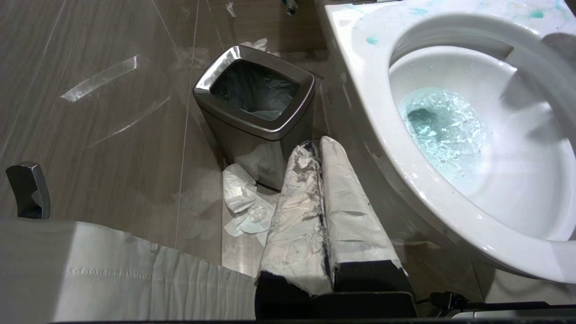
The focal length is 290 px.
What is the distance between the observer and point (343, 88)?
48.1 centimetres

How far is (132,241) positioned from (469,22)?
0.601m

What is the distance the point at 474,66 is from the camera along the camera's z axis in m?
0.559

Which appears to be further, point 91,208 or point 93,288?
point 91,208

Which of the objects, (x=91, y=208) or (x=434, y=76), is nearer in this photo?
(x=91, y=208)

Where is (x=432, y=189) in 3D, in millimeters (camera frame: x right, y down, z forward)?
(174, 31, 360)

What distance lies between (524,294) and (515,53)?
53.4 centimetres

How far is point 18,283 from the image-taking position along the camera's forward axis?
5.23 inches

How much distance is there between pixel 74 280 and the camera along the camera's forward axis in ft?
0.472

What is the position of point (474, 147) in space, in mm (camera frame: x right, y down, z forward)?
(358, -31, 570)

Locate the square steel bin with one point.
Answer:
[256,108]

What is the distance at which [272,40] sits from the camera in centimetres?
103.8

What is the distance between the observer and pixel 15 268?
0.441 ft

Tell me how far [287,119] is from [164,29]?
0.270m

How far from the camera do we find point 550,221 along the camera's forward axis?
0.422 metres

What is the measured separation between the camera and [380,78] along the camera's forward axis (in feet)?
1.470

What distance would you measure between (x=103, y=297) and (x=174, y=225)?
314mm

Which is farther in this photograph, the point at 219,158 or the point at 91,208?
the point at 219,158
